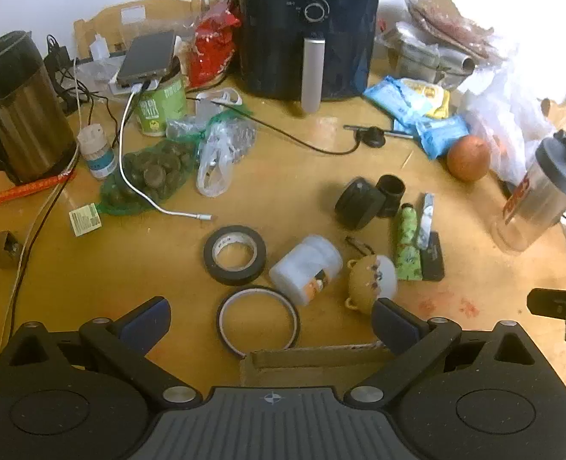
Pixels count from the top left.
Question: Please tell me the depth of the black tape roll at pixel <235, 255> as seen from the camera. Reply in plain English.
Answer: Seen from the camera, the black tape roll at pixel <235, 255> lies at a depth of 32.8 centimetres.

Question: how far apart the black air fryer at pixel <309, 24> and pixel <114, 258>
Reply in plain English.
Answer: Measured in 3D, the distance from the black air fryer at pixel <309, 24> to pixel <114, 258> is 39.4 centimetres.

Question: Report the depth value at pixel <403, 154>. Reply in plain English.
Answer: Looking through the camera, pixel <403, 154> is about 43.6 centimetres away.

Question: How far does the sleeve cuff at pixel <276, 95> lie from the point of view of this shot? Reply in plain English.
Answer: No sleeve cuff in view, so I can't say.

Question: Estimate the camera's range to pixel <237, 161>. Reply in plain English.
Answer: The camera sees pixel <237, 161> at a depth of 39.3 centimetres.

